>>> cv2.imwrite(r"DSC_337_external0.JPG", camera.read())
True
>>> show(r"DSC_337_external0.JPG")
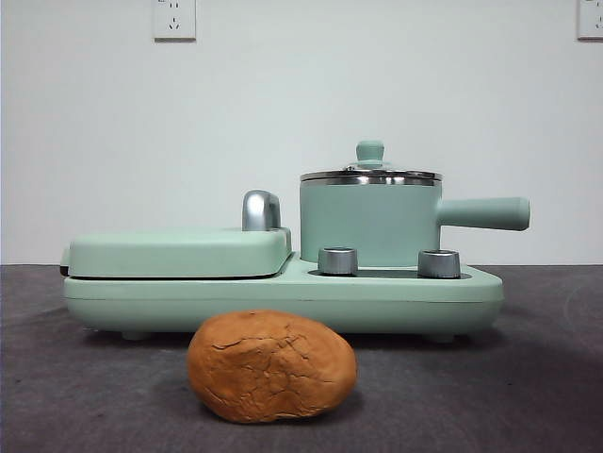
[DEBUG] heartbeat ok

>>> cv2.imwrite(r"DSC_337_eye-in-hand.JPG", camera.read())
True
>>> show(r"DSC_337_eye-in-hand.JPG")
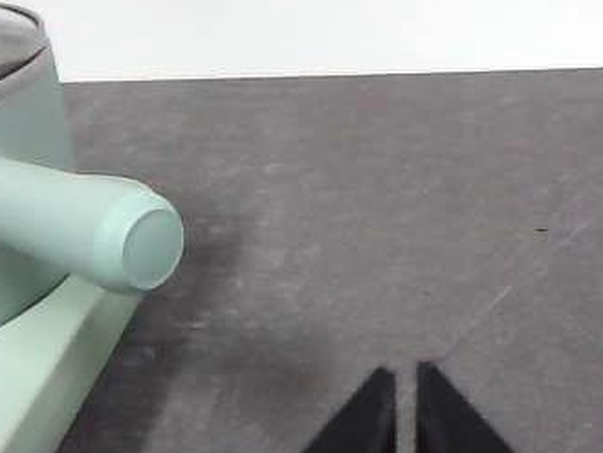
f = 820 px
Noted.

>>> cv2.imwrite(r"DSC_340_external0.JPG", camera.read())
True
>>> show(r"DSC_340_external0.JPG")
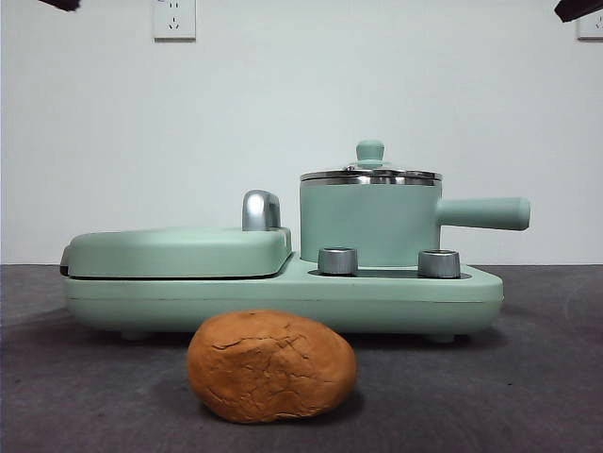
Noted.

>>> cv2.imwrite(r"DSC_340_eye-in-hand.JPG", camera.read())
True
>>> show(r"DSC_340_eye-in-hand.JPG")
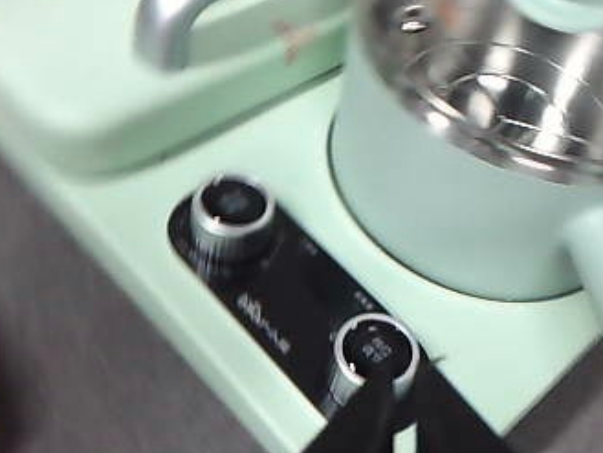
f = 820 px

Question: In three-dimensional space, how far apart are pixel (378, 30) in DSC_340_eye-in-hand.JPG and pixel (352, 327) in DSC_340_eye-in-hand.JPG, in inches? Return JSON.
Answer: {"result_in": 4.6}

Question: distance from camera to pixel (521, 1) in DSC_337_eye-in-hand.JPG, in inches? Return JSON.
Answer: {"result_in": 27.2}

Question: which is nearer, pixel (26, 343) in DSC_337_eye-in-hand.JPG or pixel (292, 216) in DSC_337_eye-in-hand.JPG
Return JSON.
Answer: {"result": "pixel (26, 343) in DSC_337_eye-in-hand.JPG"}

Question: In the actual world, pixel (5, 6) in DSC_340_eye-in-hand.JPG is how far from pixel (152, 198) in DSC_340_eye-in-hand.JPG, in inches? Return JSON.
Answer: {"result_in": 4.2}

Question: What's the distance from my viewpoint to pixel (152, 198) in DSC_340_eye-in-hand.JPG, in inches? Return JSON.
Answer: {"result_in": 14.3}

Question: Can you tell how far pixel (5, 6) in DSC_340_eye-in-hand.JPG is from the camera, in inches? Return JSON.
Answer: {"result_in": 14.8}

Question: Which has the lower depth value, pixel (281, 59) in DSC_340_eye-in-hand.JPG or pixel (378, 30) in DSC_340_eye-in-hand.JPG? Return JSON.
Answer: {"result": "pixel (378, 30) in DSC_340_eye-in-hand.JPG"}

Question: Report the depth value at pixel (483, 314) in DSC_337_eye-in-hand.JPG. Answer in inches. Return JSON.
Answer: {"result_in": 15.7}

